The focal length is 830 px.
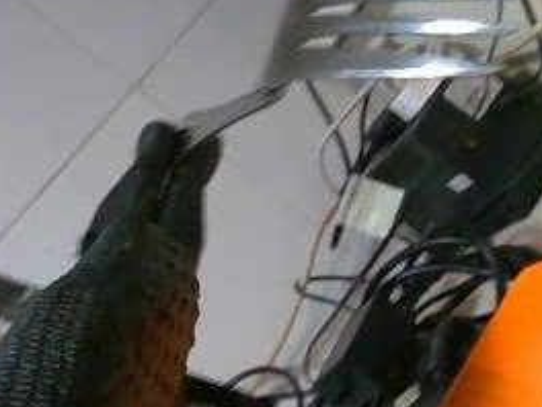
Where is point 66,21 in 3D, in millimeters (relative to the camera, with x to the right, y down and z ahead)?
(-211, -190, 869)

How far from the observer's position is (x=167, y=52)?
87.3 cm

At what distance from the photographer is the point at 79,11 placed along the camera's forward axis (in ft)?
2.860

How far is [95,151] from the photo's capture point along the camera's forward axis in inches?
33.40

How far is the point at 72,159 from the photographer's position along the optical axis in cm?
84.6

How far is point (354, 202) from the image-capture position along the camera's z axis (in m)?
0.677

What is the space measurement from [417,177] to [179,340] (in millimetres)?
571

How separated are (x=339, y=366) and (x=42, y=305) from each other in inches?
17.47

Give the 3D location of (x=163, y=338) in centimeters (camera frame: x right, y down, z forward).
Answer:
(-1.1, 1.4, 8.4)

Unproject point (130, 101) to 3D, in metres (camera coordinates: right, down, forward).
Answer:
(-0.144, -0.106, 0.861)

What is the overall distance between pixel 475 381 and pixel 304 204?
55.8 centimetres

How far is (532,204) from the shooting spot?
1.971ft

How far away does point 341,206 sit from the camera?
2.247 ft

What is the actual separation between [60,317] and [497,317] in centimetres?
25.6

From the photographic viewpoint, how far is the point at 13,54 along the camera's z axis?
2.819 feet

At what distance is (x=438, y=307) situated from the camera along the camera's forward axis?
0.621 meters
